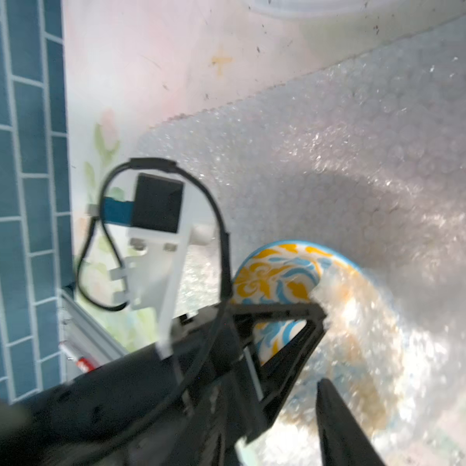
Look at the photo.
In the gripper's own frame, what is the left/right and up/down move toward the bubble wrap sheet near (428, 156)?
97 millimetres to the right; 59 millimetres up
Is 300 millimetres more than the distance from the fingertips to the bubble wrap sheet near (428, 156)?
yes
